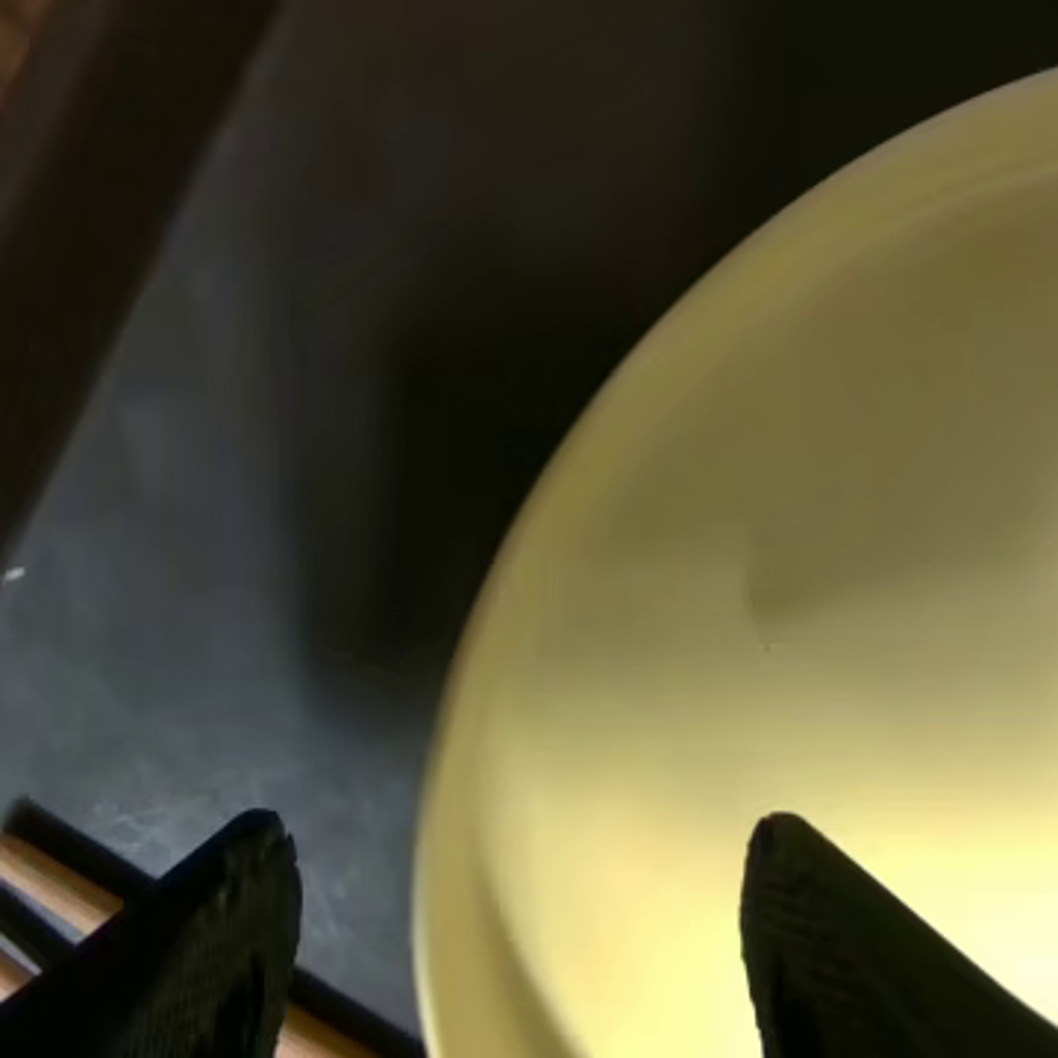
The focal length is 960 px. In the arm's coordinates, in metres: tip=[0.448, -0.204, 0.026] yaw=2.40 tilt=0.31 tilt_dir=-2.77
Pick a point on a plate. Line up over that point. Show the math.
Plate: pixel (965, 577)
Where the gripper would land: (468, 751)
Gap right in the picture ≈ 0.067 m
Gap up in the picture ≈ 0.022 m
Picture right, in the arm's axes = (cos(yaw), sin(yaw)) = (cos(2.40), sin(2.40)) = (-0.737, 0.675)
Picture up, in the arm's axes = (-sin(yaw), cos(yaw)) = (-0.675, -0.737)
Move = gap right × picture right + gap up × picture up = 0.067 × (-0.737, 0.675) + 0.022 × (-0.675, -0.737) = (-0.064, 0.029) m
Target = tip + move = (0.448, -0.204) + (-0.064, 0.029) = (0.384, -0.175) m
Length of the move = √((-0.064)² + 0.029²) = 0.070 m
Lined up before moving (within 0.02 m)? 0.070 ≥ 0.02, so no
